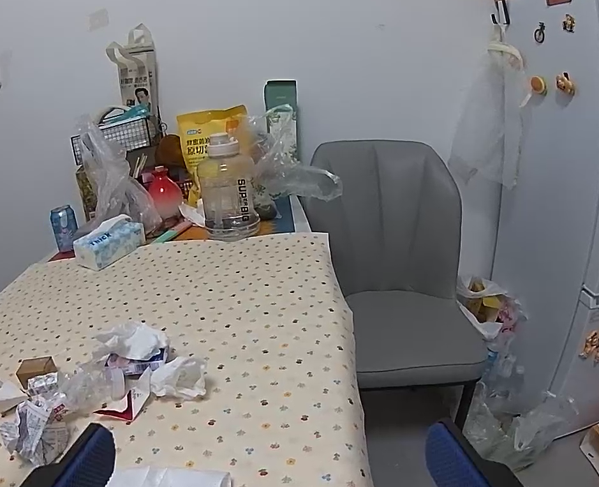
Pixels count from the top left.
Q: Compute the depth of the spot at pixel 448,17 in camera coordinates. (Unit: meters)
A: Roughly 1.105 meters
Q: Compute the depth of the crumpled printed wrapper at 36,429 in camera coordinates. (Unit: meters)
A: Roughly 0.268 meters
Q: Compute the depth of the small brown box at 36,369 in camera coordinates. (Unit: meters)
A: Roughly 0.385 meters
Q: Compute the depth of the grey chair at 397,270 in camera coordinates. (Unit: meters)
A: Roughly 1.216 meters
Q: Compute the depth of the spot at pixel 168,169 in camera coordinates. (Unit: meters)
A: Roughly 1.106 meters
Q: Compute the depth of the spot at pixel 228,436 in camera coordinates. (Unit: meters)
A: Roughly 0.328 meters
